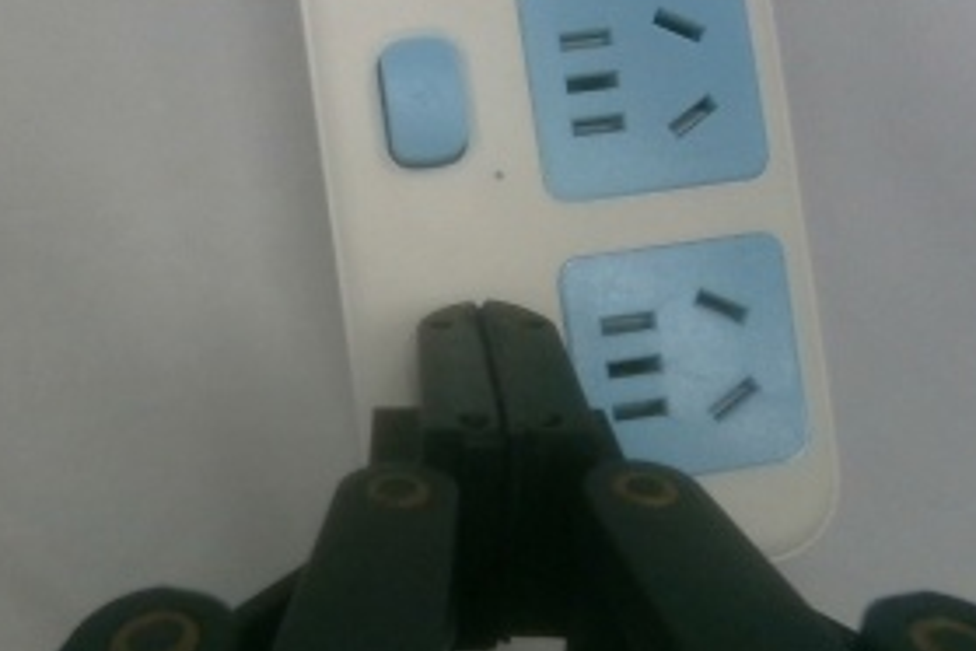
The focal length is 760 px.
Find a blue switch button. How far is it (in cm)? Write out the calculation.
Position in the image: (425, 103)
Opposite edges: (423, 36), (423, 166)
Apparent span = 166 − 36 = 130 px
Physical span ≈ 1.9 cm
Distance from the camera = focal length × physical span / apparent span = 760 × 1.9 / 130 = 11.1 cm
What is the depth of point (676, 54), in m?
0.111
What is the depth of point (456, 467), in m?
0.075
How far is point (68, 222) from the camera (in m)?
0.134
